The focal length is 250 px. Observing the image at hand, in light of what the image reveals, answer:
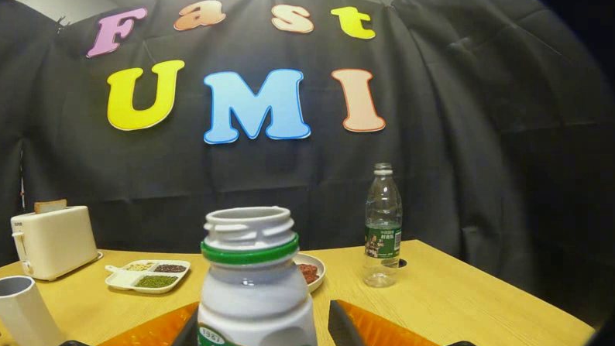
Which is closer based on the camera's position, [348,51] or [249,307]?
[249,307]

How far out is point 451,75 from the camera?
82.8 centimetres

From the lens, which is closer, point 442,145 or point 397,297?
point 397,297

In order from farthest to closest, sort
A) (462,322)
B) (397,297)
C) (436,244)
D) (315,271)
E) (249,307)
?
(436,244) > (315,271) > (397,297) > (462,322) > (249,307)

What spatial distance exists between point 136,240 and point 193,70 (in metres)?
0.720

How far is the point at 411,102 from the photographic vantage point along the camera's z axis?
88.2 centimetres

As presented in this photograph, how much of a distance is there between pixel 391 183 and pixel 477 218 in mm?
587

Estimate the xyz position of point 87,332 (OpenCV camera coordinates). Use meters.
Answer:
(-0.283, 0.229, 0.166)

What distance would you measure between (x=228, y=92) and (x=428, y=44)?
87.9 centimetres

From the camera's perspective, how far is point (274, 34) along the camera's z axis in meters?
0.848

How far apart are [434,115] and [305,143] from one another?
510mm

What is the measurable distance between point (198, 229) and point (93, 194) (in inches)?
17.89

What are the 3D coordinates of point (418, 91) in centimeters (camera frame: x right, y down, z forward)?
(43.7, -37.2, 87.8)

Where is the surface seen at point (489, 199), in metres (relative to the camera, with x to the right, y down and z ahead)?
(0.632, 0.071, 0.703)

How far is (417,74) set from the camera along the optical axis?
34.96 inches

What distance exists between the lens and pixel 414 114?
87.5 cm

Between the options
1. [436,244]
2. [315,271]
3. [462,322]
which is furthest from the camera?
[436,244]

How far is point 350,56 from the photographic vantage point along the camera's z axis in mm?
887

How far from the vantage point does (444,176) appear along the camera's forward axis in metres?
0.819

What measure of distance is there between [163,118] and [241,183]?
38.4 cm

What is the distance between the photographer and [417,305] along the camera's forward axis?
29.5 cm

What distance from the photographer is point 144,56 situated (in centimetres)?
77.2

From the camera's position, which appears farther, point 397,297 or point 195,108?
point 195,108
